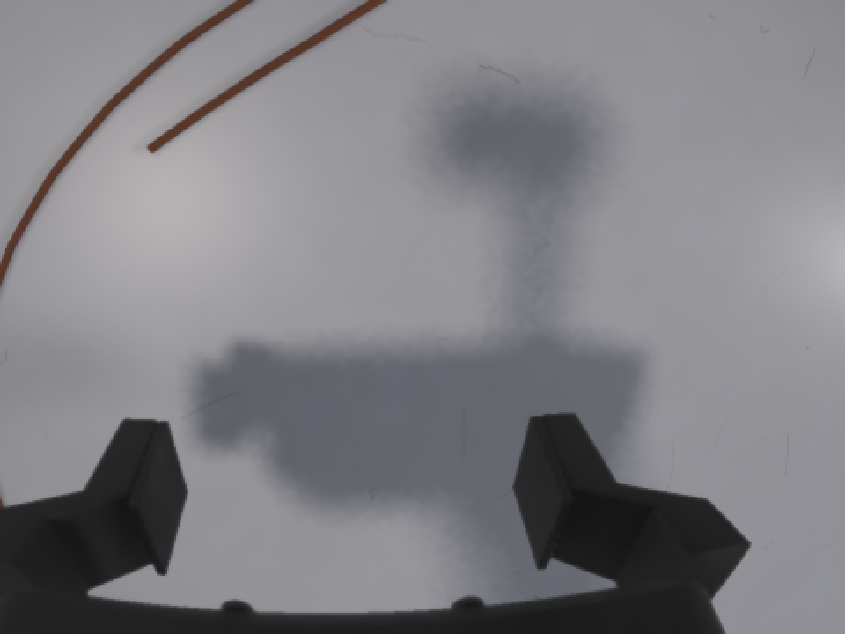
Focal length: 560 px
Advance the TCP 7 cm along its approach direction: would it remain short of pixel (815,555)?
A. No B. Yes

A

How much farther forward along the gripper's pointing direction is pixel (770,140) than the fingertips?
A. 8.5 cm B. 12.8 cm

A

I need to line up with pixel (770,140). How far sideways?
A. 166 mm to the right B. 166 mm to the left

A

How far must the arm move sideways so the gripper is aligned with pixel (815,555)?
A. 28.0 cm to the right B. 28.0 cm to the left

A

